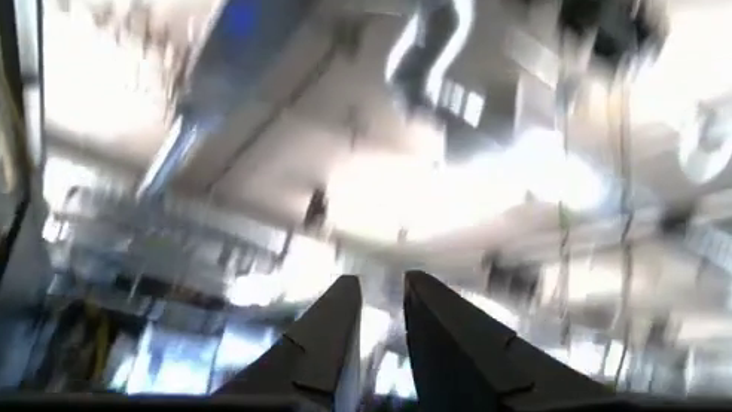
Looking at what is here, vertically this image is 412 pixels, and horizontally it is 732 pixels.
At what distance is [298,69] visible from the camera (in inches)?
58.27

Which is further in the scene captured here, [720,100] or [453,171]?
[453,171]

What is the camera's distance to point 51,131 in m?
2.099

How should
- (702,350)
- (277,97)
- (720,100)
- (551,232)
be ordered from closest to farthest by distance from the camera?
(720,100) → (277,97) → (551,232) → (702,350)

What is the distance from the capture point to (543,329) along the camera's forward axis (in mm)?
2690

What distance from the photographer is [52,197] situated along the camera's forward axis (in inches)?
100.17

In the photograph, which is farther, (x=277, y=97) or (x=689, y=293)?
(x=689, y=293)

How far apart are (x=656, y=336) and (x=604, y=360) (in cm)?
31.5

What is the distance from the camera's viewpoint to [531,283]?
2531 millimetres

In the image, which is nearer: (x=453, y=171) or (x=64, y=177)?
(x=453, y=171)

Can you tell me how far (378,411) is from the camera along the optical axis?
2760mm

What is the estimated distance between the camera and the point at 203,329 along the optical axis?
277.4 cm

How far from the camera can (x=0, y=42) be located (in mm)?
1456

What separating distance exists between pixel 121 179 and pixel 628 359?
2.835 m

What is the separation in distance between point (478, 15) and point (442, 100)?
327 millimetres

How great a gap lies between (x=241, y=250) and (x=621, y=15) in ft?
7.360

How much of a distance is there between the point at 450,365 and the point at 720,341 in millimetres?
3147

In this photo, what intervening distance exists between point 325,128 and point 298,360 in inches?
67.11

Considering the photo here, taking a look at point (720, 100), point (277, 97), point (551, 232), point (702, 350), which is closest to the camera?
point (720, 100)

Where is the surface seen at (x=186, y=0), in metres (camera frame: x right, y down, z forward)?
(-0.511, -0.584, 1.336)

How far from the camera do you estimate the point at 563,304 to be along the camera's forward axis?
2.586 meters

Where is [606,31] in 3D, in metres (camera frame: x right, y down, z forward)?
(0.557, -0.405, 1.161)

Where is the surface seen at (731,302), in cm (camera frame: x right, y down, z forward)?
(159.9, 42.6, 221.6)
